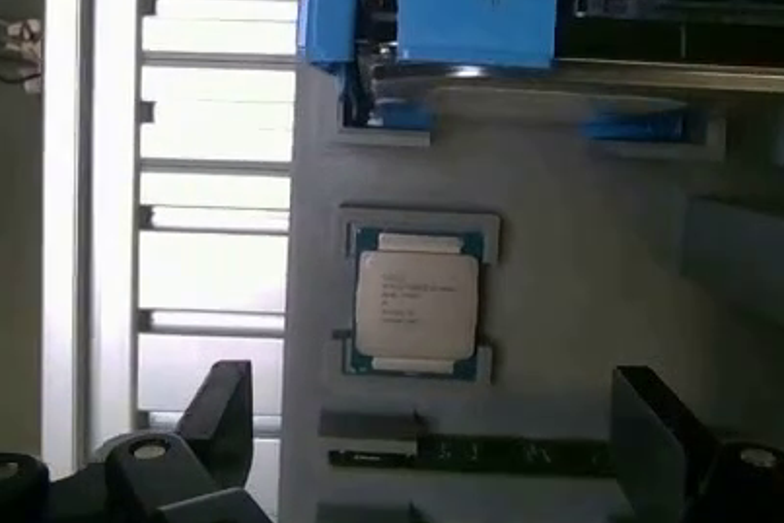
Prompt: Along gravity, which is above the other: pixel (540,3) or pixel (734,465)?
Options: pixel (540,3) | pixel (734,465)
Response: pixel (734,465)

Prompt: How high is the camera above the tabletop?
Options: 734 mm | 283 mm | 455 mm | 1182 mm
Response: 283 mm

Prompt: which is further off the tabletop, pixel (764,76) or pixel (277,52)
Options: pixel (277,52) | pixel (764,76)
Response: pixel (764,76)

